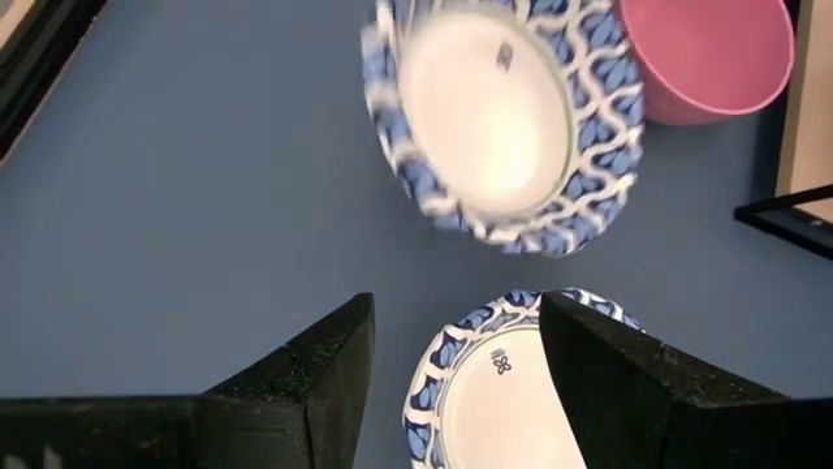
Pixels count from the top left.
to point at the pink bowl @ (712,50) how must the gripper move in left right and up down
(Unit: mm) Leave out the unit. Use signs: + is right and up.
[243, 85]
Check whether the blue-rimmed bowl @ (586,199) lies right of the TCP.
Yes.
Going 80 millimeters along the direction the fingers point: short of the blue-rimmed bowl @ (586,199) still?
Yes.
